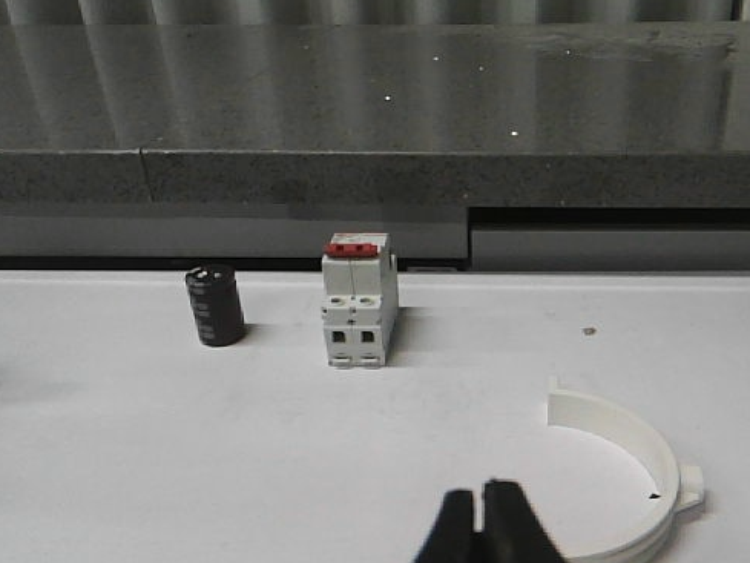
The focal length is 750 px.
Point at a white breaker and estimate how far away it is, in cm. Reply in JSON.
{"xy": [361, 306], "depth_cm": 45.1}
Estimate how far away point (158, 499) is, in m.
0.37
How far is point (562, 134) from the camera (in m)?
0.56
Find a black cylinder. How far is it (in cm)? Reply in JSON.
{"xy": [213, 295], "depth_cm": 47.5}
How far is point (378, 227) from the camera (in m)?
0.57
